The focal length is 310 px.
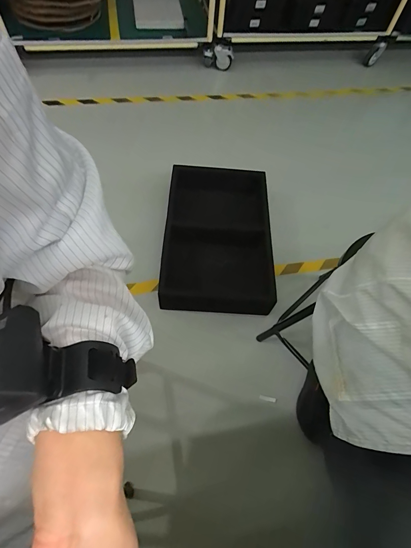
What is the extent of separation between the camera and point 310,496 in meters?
0.765

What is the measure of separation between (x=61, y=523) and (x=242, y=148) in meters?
1.681

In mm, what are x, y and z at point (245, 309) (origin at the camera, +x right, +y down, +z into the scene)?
(132, 116, 1001)

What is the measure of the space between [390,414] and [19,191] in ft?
1.658

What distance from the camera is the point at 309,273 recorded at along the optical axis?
114.9cm

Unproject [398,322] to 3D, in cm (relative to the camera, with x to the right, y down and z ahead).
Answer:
(26.4, 6.6, 41.7)

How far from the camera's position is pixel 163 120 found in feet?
5.345

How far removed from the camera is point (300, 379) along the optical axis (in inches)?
36.63

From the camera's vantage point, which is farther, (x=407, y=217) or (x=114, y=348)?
(x=407, y=217)

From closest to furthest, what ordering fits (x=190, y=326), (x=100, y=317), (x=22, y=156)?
(x=22, y=156)
(x=100, y=317)
(x=190, y=326)

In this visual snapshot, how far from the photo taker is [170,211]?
1141 millimetres

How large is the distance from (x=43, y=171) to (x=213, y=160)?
1.617 metres

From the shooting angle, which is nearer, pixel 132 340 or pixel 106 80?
pixel 132 340

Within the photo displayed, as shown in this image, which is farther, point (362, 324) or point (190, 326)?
point (190, 326)

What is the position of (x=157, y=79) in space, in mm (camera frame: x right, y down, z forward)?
(-227, -924, 1453)

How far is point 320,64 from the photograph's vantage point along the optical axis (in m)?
1.881

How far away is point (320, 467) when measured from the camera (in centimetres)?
79.7

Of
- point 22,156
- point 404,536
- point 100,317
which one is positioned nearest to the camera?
point 22,156

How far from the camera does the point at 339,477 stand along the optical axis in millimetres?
771

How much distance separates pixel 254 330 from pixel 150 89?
49.18 inches

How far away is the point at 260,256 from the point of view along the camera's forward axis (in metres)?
1.087

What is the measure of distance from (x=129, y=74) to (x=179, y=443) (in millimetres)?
1570

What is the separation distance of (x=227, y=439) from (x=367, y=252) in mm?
655
